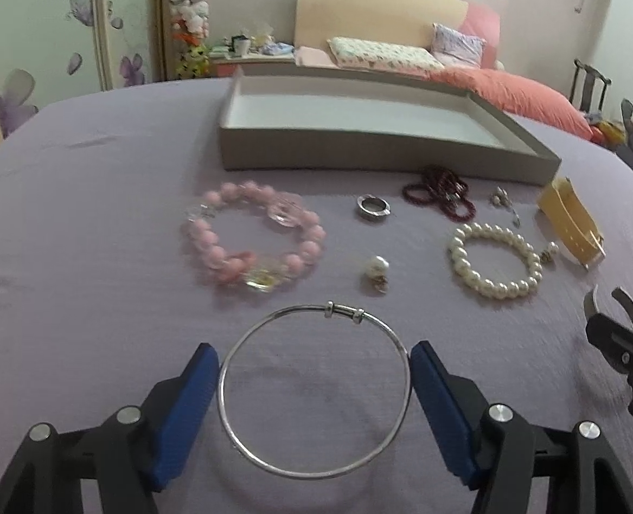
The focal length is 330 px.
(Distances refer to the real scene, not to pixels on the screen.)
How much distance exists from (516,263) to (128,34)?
1.91 meters

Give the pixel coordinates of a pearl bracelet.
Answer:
(491, 288)

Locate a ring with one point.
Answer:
(372, 209)

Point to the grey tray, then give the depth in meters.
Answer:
[371, 150], 0.249 meters

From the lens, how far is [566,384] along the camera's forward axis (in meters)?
0.13

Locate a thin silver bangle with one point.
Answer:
(344, 313)

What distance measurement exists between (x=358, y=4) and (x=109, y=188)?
2.19 meters

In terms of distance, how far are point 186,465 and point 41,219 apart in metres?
0.21

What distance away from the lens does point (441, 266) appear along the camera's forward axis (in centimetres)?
19.1

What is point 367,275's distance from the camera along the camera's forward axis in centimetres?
17.9

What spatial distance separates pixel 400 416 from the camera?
4.61 inches

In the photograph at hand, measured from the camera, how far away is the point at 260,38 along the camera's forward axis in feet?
5.76

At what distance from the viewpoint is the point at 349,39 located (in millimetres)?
1784

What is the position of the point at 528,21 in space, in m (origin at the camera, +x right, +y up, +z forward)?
(1.689, 1.894, 1.747)

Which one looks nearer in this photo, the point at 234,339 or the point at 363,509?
the point at 363,509

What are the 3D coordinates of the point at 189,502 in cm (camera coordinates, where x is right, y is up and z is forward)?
(-4.7, -9.0, 9.1)

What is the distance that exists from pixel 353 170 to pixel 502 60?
2733 millimetres

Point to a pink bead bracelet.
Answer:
(219, 253)

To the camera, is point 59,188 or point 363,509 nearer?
point 363,509

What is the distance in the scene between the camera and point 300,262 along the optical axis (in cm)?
17.3

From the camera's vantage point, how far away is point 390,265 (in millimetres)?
187
